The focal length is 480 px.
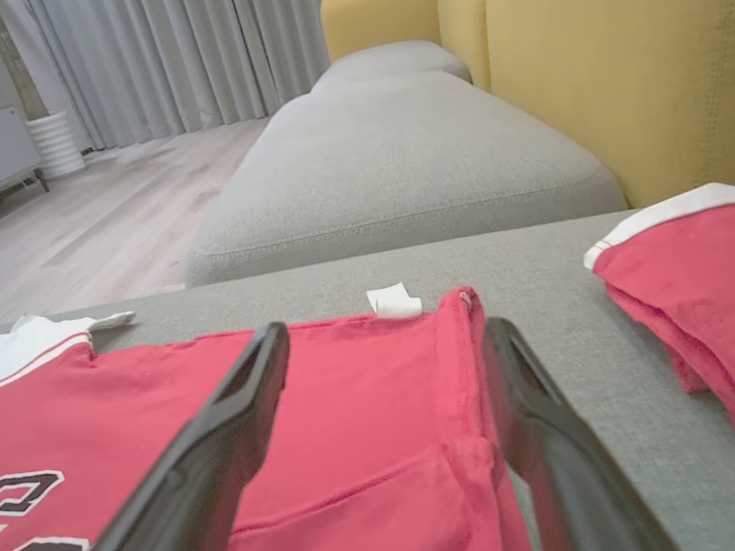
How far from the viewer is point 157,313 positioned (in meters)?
0.373

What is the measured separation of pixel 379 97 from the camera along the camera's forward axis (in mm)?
1091

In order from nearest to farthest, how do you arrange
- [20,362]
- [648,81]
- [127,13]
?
[20,362] → [648,81] → [127,13]

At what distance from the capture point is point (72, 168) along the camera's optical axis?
3.075 m

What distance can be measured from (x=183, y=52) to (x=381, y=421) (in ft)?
12.588

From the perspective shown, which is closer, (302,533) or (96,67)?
(302,533)

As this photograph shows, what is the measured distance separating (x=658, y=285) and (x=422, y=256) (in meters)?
0.182

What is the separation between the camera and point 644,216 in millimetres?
260

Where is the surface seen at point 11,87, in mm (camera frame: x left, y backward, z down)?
(2207, -3015, -1168)

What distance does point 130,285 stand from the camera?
1384mm

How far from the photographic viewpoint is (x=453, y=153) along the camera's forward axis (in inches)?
24.87

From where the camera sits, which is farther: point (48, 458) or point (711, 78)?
point (711, 78)

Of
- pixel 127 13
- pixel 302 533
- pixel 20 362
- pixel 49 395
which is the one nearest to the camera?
pixel 302 533

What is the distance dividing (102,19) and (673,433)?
4.128m

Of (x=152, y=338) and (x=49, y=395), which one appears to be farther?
(x=152, y=338)

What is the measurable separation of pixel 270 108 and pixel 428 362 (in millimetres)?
3664

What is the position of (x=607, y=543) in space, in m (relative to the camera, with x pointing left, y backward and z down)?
(-0.030, -0.057, 0.034)

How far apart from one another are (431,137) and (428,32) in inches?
83.16

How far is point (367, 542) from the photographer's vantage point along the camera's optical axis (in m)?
0.157

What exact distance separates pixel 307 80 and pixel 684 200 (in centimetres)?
357.0

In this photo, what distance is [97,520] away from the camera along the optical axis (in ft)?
0.642

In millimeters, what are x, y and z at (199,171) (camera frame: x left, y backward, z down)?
(844, -2462, -524)

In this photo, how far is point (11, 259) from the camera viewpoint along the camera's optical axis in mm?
1822
